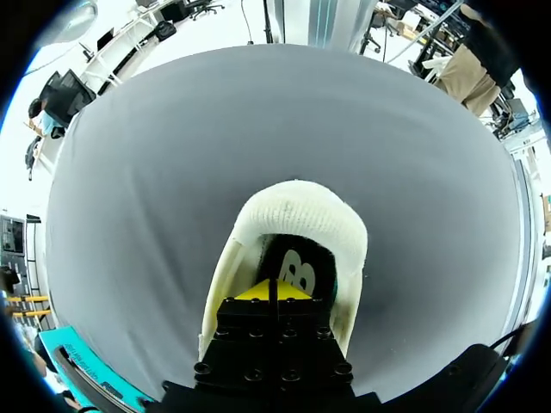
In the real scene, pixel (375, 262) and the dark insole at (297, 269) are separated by 0.093 m, point to point.
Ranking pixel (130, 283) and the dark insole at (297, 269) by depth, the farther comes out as pixel (130, 283).
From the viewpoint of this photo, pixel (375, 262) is 0.152 m away.
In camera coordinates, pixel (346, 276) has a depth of 0.088 m.
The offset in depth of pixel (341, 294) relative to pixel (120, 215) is -0.088 m.
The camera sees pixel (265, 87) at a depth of 0.194 m.
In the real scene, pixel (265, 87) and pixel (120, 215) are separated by 0.256 m, point to point.
